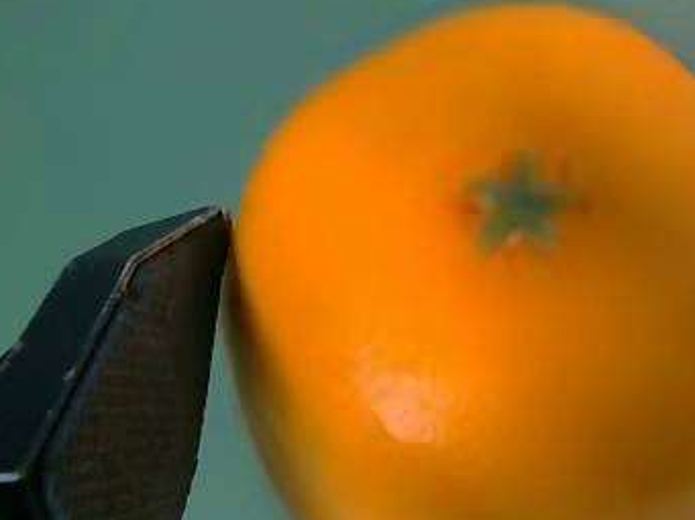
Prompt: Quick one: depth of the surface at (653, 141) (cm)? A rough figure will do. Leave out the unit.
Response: 8

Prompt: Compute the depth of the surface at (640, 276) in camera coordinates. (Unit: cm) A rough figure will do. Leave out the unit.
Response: 8

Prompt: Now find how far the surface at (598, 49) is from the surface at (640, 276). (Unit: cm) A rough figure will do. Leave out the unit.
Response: 3

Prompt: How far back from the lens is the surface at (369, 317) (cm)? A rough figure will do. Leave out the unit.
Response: 8

